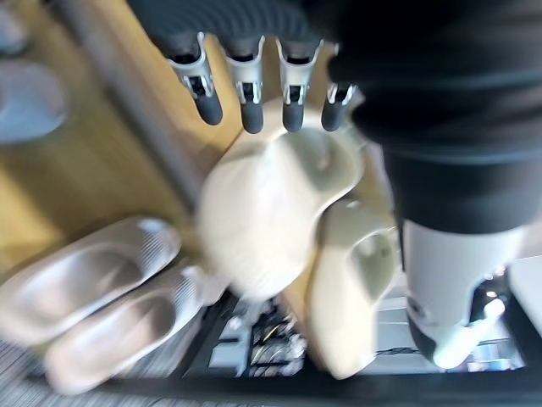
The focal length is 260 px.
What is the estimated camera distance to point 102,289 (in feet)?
1.284

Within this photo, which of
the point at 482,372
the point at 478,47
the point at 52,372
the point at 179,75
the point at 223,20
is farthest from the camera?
the point at 52,372

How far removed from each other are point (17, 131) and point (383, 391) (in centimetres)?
53.7

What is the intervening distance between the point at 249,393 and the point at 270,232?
20.1 centimetres

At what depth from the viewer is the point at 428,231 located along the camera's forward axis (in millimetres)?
86

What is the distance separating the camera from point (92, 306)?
14.61 inches

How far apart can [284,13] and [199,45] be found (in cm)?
3.8

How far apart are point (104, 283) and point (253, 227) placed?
0.325 metres

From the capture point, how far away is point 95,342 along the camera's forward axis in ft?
1.193

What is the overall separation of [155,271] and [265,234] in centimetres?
29.8

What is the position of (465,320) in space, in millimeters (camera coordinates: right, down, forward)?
(77, 42, 108)

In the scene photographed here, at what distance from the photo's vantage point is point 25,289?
32.3 centimetres

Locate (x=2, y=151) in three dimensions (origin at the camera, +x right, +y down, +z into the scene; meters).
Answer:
(-0.375, -0.092, 0.361)

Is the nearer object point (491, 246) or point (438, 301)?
point (491, 246)

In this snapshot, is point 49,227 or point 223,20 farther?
point 49,227

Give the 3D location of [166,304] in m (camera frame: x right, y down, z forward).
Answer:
(-0.180, 0.142, 0.435)

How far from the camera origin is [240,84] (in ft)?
0.411

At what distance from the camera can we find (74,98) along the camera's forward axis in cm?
44.5

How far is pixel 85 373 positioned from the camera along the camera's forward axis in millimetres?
345

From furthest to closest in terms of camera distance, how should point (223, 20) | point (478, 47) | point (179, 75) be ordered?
point (179, 75) > point (223, 20) > point (478, 47)

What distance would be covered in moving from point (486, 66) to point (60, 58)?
22.42 inches

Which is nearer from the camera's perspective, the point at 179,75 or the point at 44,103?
the point at 179,75

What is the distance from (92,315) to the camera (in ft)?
1.221
